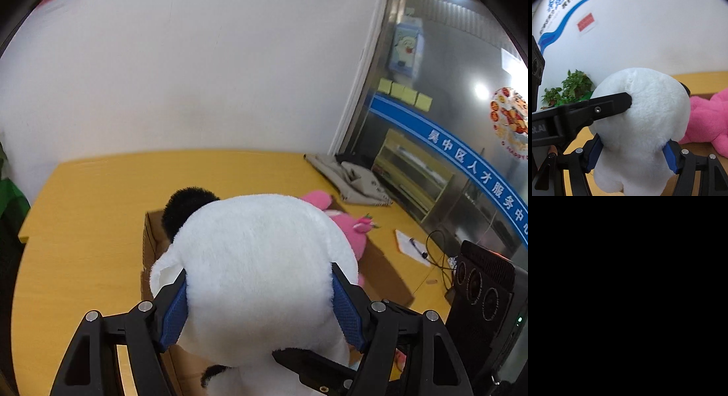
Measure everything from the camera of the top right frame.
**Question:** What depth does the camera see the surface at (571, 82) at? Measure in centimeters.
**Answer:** Approximately 100.4 centimeters.

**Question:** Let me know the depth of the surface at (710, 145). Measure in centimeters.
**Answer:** That's 21.0 centimeters.

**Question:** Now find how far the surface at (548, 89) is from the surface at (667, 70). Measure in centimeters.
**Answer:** approx 220.0 centimeters

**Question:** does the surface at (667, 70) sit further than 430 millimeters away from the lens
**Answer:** Yes.

